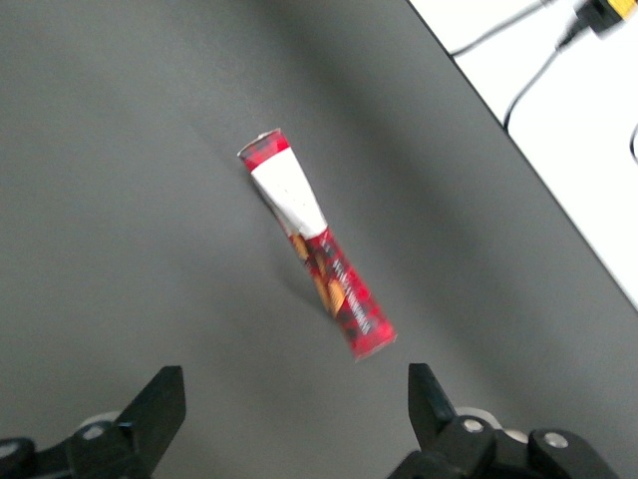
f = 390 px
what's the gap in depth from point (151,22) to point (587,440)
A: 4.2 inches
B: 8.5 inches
A: 4.2 inches
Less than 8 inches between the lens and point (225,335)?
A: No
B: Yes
A: No
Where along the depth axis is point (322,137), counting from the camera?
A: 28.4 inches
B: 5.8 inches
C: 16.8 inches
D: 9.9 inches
C: 16.8 inches
